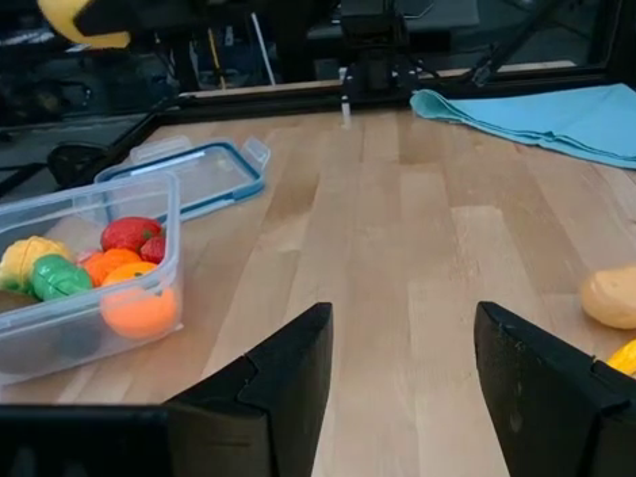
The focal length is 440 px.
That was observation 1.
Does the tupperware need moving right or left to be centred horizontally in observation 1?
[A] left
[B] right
B
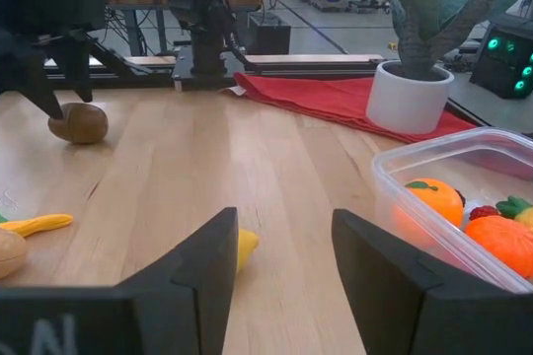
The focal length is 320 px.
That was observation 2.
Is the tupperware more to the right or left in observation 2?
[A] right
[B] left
A
